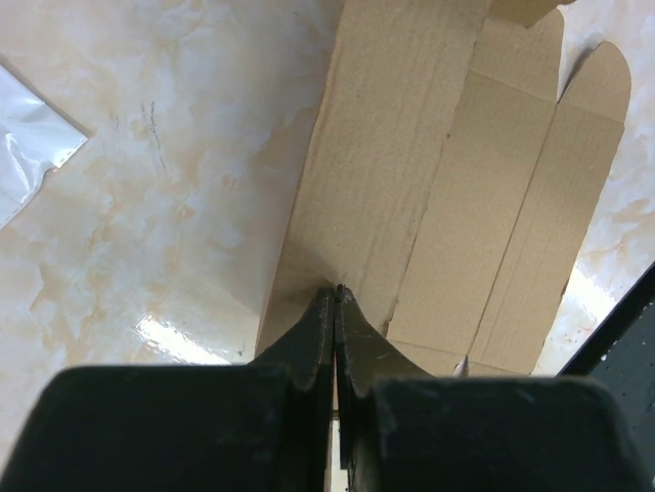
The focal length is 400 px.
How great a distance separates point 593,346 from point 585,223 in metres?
0.095

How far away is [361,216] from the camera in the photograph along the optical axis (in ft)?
0.476

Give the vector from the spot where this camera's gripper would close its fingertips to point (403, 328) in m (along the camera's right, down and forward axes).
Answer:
(0.045, 0.033, 0.108)

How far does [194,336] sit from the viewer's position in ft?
0.775

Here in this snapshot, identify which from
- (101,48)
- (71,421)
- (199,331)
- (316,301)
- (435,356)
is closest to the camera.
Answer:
(71,421)

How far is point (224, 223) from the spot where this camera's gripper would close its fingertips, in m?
0.104

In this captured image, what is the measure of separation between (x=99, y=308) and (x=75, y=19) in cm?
14.8

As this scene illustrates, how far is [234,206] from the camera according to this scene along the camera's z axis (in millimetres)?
225

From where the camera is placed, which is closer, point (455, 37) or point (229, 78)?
point (455, 37)

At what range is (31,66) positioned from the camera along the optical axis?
0.635ft

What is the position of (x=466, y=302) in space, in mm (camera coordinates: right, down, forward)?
(87, 37, 261)

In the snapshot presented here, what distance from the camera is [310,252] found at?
145 mm

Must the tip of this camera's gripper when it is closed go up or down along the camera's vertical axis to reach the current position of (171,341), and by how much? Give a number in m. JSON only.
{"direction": "down", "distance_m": 0.037}

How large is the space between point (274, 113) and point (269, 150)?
0.020 metres

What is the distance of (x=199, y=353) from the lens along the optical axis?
239 millimetres

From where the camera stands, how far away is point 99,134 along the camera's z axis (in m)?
0.205

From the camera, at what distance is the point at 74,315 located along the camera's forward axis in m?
0.221

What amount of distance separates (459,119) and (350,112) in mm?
123

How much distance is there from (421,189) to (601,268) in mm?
207

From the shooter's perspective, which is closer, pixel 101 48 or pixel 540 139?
pixel 101 48

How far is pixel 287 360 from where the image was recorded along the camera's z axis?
8.2 cm

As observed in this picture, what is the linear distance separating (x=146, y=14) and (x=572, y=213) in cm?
27.7

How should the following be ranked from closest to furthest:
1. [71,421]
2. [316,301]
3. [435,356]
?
[71,421]
[316,301]
[435,356]

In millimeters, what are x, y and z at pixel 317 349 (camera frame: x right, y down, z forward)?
(-3, 23, 88)

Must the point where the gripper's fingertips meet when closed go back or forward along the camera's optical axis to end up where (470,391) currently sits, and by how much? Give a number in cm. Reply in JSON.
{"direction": "back", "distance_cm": 11.7}

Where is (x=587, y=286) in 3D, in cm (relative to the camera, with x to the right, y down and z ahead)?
(18.0, 2.8, 27.9)

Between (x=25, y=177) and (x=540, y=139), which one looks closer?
(x=25, y=177)
